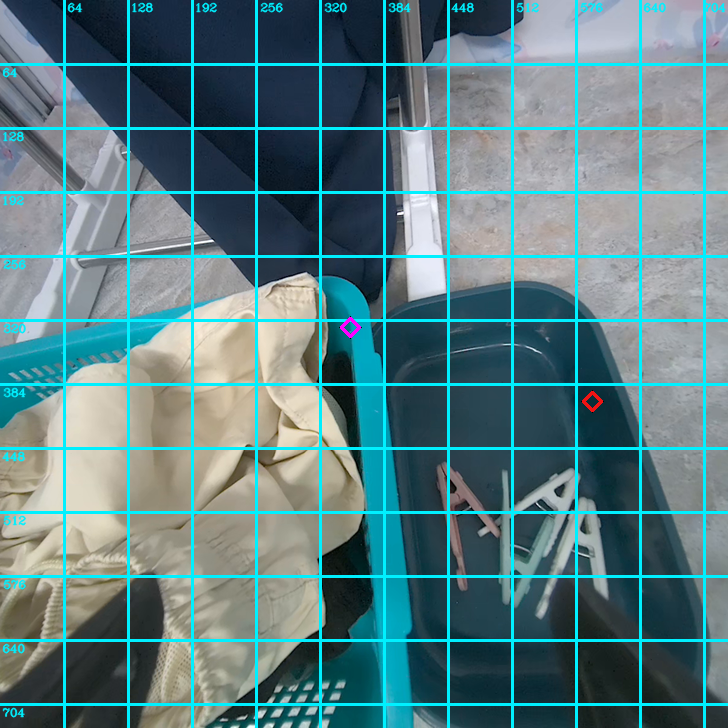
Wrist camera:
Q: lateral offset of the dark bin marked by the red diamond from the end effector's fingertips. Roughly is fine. Right by 16 centimeters.
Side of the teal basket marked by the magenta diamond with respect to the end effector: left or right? Left.
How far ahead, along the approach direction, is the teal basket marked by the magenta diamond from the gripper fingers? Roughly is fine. Roughly 19 centimeters.
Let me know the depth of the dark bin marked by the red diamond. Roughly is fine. Roughly 29 centimeters.
